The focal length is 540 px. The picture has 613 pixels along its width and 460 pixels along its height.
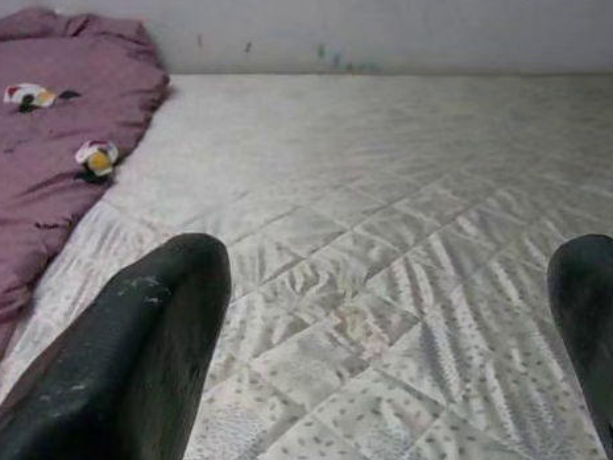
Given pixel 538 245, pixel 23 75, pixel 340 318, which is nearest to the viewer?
pixel 340 318

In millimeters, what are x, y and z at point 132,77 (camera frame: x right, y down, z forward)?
(-362, -320, 1163)

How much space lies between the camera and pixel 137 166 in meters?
0.95

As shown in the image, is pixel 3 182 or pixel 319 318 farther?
pixel 3 182

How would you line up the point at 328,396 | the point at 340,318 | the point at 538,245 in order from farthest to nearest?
the point at 538,245 > the point at 340,318 > the point at 328,396

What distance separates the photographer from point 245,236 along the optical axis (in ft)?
2.54

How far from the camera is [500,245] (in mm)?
742

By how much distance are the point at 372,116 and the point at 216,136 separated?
32.3cm

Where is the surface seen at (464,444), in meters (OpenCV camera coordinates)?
(0.146, 0.199, 0.484)

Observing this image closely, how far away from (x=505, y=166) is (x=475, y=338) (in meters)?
0.45

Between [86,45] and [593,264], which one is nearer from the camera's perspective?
[593,264]

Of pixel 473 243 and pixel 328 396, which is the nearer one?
pixel 328 396

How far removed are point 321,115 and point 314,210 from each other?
37.4 cm

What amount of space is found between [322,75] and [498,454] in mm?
1057

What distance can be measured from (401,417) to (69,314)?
401 millimetres

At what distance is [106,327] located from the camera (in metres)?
0.07

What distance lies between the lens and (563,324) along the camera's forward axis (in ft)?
0.31

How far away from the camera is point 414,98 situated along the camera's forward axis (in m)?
1.22

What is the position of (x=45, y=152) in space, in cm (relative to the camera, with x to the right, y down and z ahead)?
(-42.6, -12.8, 92.5)

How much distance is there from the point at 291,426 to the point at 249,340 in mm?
124

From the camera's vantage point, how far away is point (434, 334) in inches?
23.81

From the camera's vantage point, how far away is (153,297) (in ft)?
0.24

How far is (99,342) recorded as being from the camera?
0.218ft
